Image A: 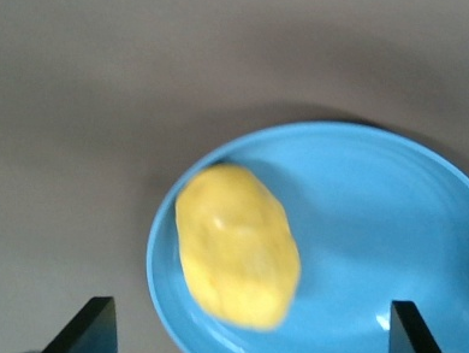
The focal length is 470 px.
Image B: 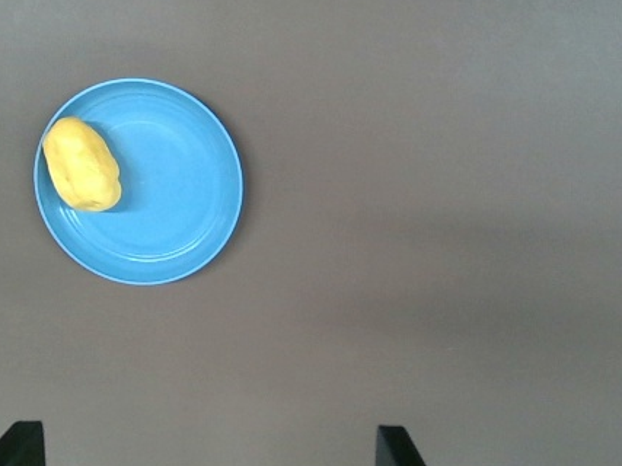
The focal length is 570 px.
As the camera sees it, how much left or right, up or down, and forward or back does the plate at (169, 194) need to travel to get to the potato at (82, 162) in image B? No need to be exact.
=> 70 millimeters left / 25 millimeters up / 54 millimeters back.
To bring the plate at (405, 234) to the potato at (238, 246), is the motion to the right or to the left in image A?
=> Left.
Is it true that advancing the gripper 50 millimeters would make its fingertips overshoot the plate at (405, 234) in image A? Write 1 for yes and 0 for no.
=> 0
